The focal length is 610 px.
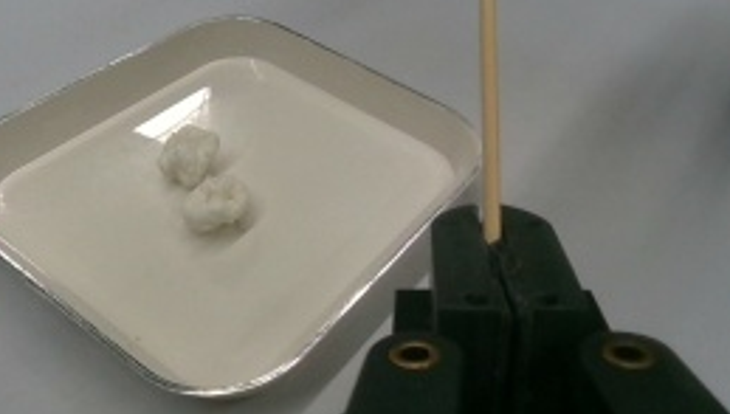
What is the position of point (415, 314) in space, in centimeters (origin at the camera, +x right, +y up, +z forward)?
(0.7, -1.5, 8.6)

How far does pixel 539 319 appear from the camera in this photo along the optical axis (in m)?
0.075

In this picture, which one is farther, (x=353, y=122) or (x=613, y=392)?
(x=353, y=122)

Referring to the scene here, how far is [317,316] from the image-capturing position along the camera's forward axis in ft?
0.659

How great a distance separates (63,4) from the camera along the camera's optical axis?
32.6 centimetres

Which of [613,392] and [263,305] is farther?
[263,305]

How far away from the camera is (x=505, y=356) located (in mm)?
79

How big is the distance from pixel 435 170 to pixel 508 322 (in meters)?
0.173

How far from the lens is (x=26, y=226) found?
224 millimetres

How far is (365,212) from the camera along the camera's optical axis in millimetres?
232

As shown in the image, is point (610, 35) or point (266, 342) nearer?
point (266, 342)

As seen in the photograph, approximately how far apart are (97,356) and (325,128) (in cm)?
12.5

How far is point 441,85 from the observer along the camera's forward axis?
0.960 feet

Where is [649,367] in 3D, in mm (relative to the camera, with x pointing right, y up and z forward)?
(32, -18, 65)

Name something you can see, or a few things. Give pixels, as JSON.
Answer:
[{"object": "wooden skewer", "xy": [489, 54]}]

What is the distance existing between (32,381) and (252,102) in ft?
0.457

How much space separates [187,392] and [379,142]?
0.431ft

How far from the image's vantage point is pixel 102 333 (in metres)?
0.177
